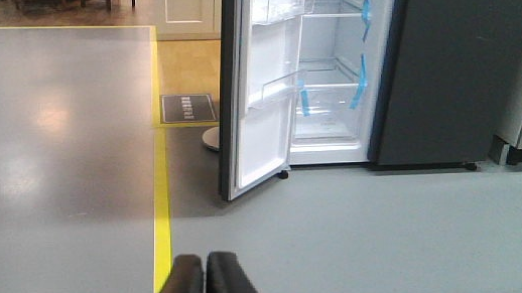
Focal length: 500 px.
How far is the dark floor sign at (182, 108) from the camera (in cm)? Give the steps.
Actual size ≈ 27.9 cm
Edge pixels: (163, 109), (213, 107)
Apparent size = √((213 - 163)² + (109 - 107)²) = 50 px
Distance = focal length × actual size / apparent size = 500 × 27.9 / 50 = 279.0 cm
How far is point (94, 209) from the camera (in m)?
1.840
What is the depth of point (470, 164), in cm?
213.3
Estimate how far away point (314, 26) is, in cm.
228.1
